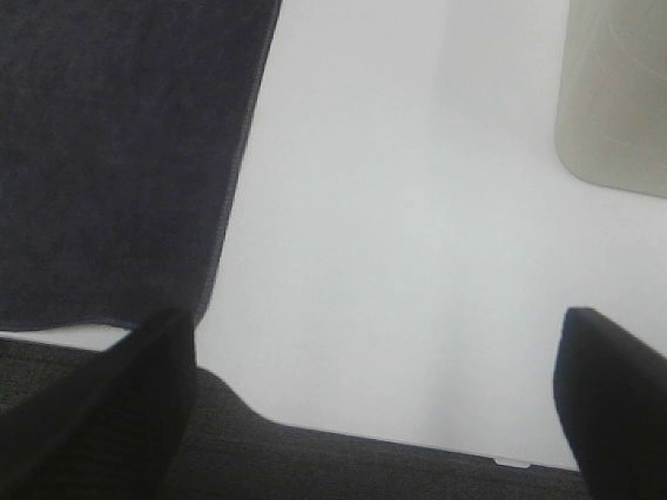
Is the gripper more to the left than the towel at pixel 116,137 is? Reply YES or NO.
NO
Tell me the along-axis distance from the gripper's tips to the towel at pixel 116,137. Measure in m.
about 0.292 meters
